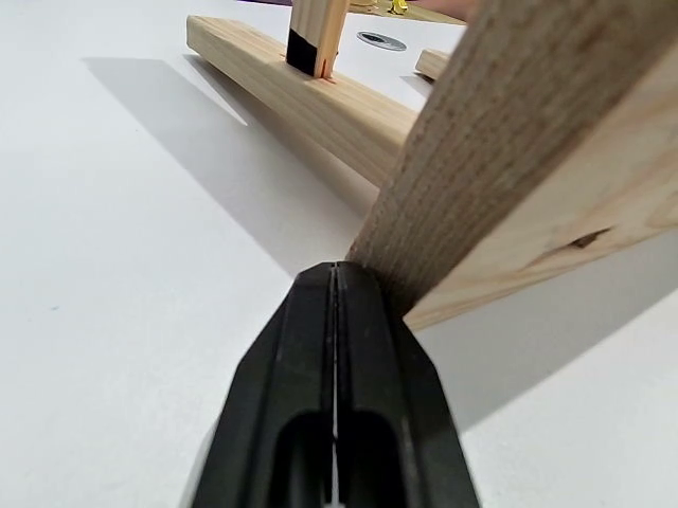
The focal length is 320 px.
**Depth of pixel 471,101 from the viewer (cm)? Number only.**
6.1

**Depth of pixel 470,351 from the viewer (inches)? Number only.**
4.7

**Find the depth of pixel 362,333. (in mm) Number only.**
63

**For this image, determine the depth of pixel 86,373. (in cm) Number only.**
9.1

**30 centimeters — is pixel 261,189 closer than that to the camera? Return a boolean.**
true

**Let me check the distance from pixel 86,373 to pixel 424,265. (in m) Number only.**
0.097

